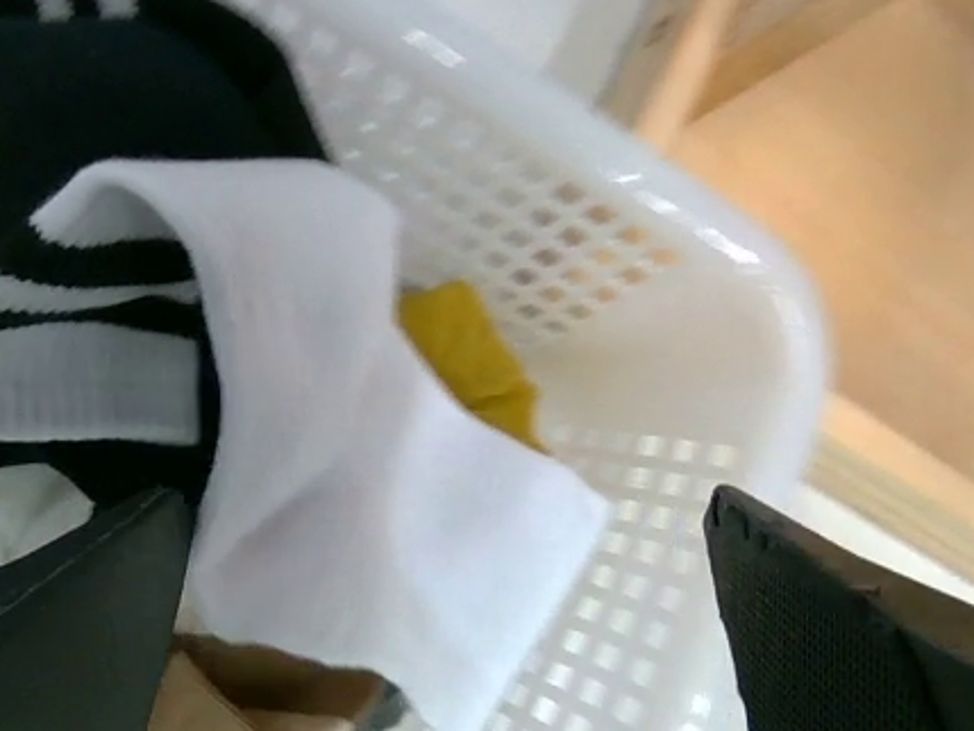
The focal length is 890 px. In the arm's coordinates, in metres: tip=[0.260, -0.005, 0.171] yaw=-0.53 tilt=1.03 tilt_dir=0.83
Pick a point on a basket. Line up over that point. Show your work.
Basket: at (659, 316)
Spot straight below the gripper: (364, 509)
Error right in the picture ≈ 0.093 m
Error up in the picture ≈ 0.055 m
Picture right, in the arm's axes = (cos(yaw), sin(yaw)) = (cos(-0.53), sin(-0.53)) = (0.863, -0.506)
Picture up, in the arm's axes = (-sin(yaw), cos(yaw)) = (0.506, 0.863)
Move = error right * picture right + error up * picture up = 0.093 * (0.863, -0.506) + 0.055 * (0.506, 0.863) = (0.108, 0.000) m
Target = tip + move = (0.260, -0.005) + (0.108, 0.000) = (0.368, -0.005) m
Length of the move = sqrt(0.108^2 + 0.000^2) = 0.108 m
Lined up already (within 0.02 m)? 0.108 >= 0.02, so no
